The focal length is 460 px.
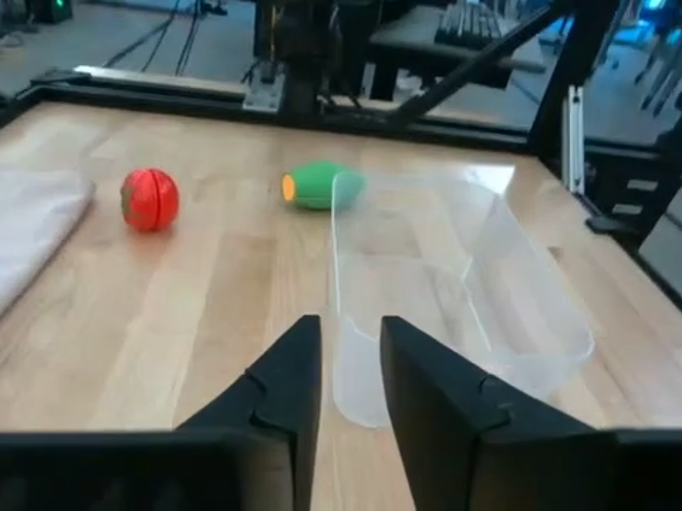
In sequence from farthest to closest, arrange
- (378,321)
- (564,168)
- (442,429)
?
(564,168) > (378,321) > (442,429)

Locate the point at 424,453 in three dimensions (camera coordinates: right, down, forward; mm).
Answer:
(14, 33, 78)

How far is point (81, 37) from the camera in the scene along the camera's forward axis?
12.327ft

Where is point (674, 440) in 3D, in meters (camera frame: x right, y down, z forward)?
(0.026, 0.014, 0.037)

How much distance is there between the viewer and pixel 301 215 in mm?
467

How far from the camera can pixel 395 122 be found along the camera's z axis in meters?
0.672

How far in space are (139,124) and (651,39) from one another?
17.243ft

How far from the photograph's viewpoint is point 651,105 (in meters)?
3.945

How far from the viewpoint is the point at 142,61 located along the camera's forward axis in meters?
3.427

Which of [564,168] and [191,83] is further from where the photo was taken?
[191,83]

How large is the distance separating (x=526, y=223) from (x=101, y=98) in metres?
0.575

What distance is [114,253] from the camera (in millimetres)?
374

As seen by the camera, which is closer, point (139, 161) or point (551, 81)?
point (139, 161)

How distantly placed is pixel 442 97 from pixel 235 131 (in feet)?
0.945

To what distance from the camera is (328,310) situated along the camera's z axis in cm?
36.1

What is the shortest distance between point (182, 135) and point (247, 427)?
58.0 centimetres

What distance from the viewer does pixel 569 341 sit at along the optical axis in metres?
0.271
